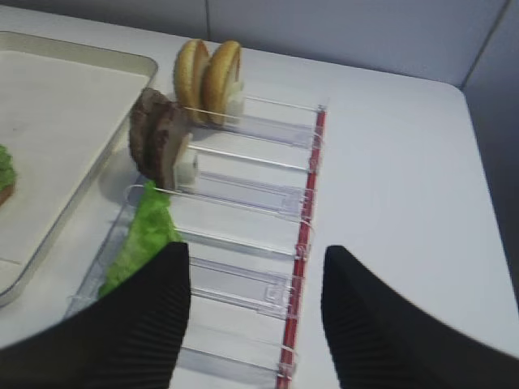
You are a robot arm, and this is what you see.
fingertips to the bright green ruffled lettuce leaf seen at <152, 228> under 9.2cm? No.
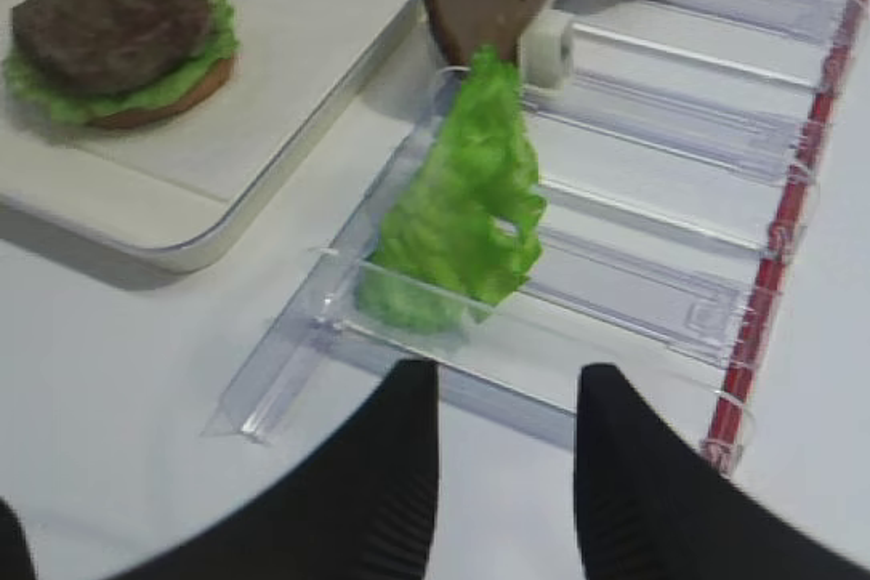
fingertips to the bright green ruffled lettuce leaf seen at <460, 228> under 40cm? Yes.
